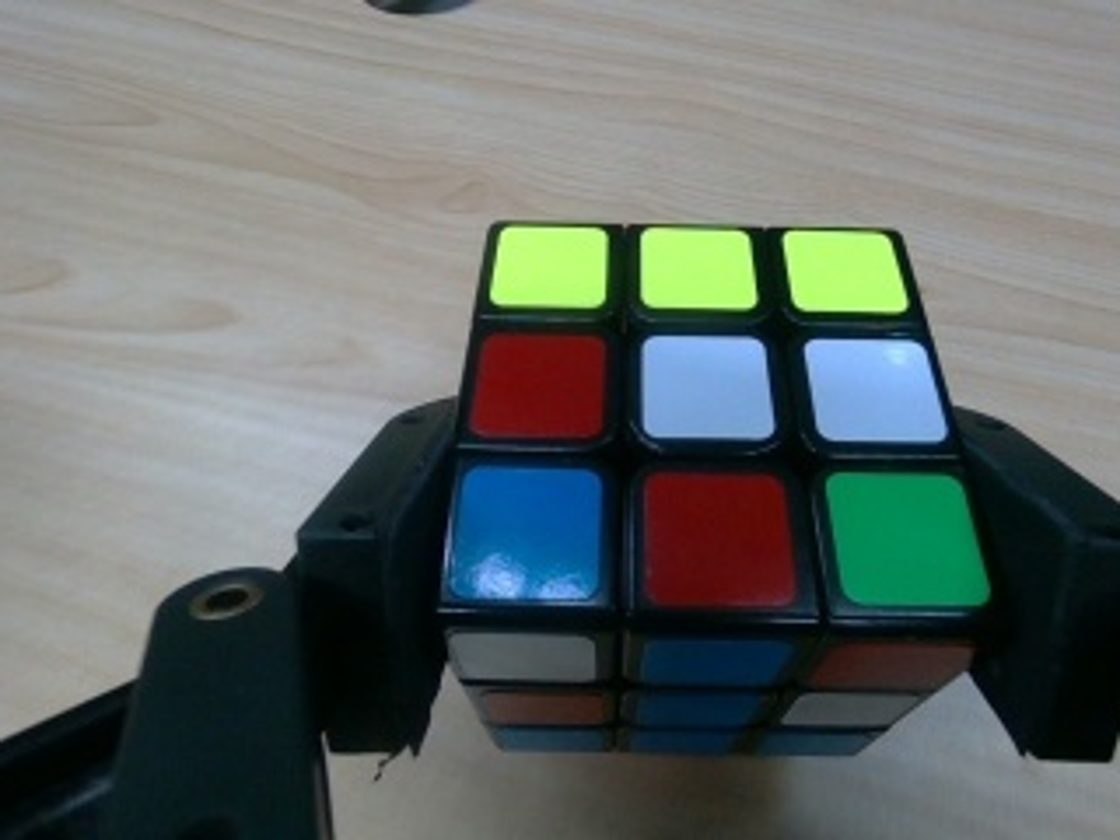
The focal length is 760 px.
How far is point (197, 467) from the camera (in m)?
0.164
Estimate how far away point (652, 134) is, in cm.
22.9
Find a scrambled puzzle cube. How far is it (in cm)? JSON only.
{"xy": [715, 589], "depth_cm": 7.1}
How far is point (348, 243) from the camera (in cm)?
20.2
